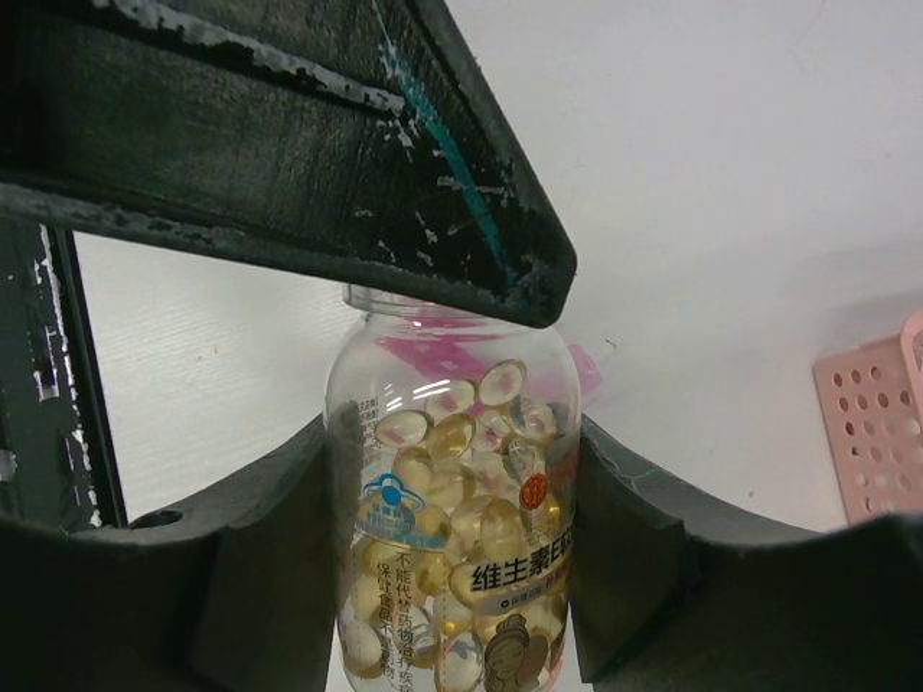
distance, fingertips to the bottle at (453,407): 5.3 cm.
